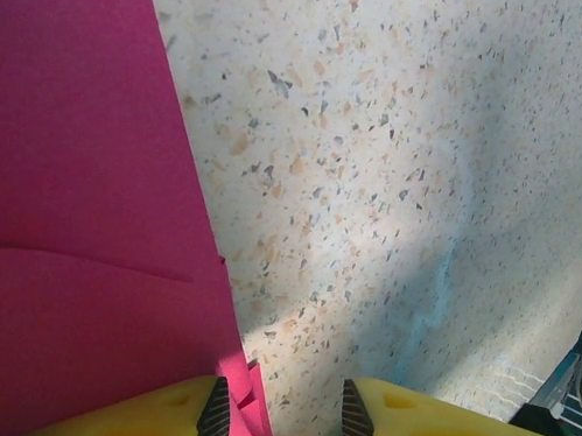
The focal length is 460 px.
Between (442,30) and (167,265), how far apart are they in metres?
0.093

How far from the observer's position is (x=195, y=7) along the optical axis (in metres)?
0.068

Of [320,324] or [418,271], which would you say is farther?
[418,271]

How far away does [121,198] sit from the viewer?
7.0 cm

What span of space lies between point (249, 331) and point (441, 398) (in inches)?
6.14

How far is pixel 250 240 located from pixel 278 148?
19 mm

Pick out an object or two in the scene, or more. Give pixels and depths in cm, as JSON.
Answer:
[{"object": "pink paper", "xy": [47, 185], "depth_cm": 6.2}]

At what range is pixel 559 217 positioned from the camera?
277 mm

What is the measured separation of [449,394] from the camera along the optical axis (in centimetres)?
22.5

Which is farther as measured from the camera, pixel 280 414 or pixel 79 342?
pixel 280 414

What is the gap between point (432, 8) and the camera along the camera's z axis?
0.371ft

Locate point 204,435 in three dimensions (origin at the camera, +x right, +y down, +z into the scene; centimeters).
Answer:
(-1.4, 3.4, 7.0)

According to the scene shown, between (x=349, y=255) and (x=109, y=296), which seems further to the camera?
(x=349, y=255)

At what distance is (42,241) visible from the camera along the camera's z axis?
6.2 centimetres

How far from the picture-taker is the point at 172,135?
7.3 centimetres

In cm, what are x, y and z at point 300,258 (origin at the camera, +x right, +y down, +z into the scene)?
(0.2, 0.9, 10.5)

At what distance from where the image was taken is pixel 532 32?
16.2cm

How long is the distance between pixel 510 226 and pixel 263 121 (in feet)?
0.552
